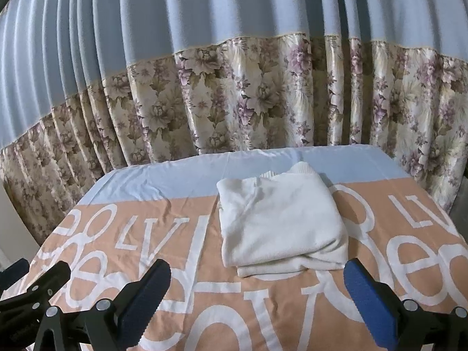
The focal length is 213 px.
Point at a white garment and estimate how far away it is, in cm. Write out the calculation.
Position in the image: (282, 222)
Opposite edges: (220, 223), (339, 213)
Span in pixels = sqrt((339 - 220)^2 + (223 - 213)^2) = 119 px
True span: about 18.3 cm
Distance from the camera = focal length * true span / span in pixels = 213 * 18.3 / 119 = 32.8 cm
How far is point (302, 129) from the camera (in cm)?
74.7
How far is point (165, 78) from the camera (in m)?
0.727
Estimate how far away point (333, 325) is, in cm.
21.5
